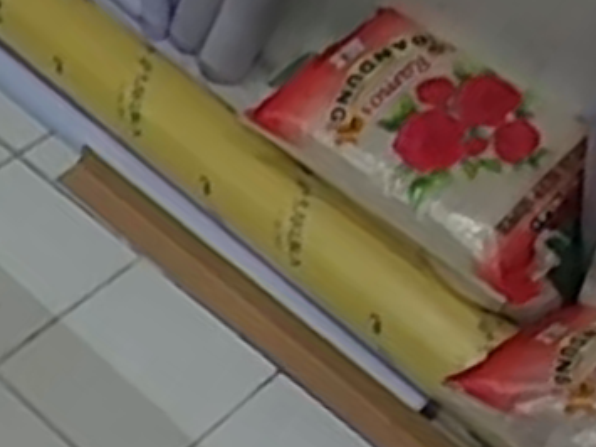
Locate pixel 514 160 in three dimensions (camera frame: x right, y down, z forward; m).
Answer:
(0.304, -0.088, 1.770)

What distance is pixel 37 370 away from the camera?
1880 mm

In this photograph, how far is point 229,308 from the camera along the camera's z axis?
6.438 feet

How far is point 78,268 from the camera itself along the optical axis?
2.019 m

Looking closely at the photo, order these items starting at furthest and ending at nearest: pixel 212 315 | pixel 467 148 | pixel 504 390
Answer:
pixel 212 315
pixel 467 148
pixel 504 390

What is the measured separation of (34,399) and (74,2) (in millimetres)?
706

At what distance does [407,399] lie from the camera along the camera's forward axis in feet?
6.000

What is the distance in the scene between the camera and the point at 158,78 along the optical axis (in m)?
2.048

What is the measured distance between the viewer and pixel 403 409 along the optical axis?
1.831 metres

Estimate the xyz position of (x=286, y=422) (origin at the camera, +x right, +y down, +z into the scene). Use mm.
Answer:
(-17, 291, 1837)

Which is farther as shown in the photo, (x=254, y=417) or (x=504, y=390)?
(x=254, y=417)

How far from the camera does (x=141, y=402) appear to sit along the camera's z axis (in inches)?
72.97

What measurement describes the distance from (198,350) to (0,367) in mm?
293

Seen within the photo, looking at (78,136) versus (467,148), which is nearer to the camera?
(467,148)

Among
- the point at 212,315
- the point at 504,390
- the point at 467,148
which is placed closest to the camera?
the point at 504,390

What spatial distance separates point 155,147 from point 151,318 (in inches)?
11.35

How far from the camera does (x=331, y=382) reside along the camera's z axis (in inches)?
73.66

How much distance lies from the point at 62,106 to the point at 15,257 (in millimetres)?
285

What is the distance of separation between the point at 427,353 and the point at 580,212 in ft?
0.972

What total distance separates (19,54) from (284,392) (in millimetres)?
801

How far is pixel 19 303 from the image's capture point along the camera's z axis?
196.2cm

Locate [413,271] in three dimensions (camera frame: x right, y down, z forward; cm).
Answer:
(16.9, 7.0, 183.4)
